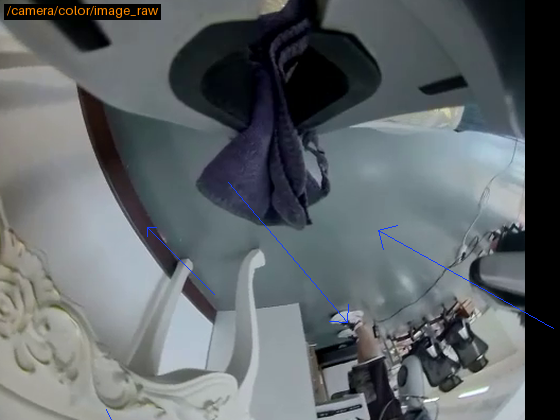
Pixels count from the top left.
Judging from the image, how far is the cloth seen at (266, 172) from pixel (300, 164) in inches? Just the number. 0.8
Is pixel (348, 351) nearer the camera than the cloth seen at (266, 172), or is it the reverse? cloth seen at (266, 172)
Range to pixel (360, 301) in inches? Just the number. 38.3
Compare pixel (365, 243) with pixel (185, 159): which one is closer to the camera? pixel (185, 159)
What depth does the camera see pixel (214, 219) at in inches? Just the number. 26.0
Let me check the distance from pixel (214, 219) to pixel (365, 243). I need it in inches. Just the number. 29.4
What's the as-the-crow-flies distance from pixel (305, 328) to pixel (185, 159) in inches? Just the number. 58.5
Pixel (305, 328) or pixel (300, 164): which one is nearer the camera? pixel (300, 164)
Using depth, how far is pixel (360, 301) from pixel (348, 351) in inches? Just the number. 43.9
